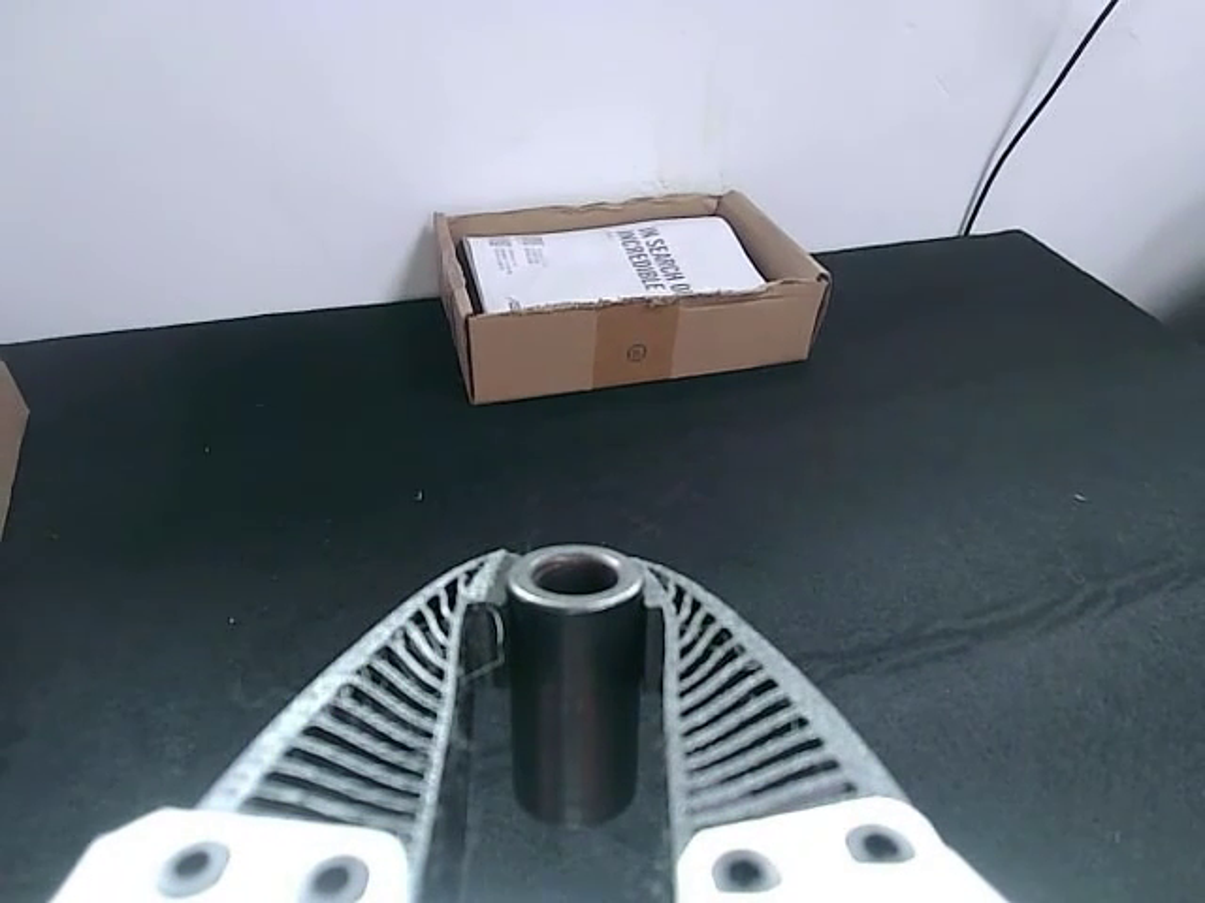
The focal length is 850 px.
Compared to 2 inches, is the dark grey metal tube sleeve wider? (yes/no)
No
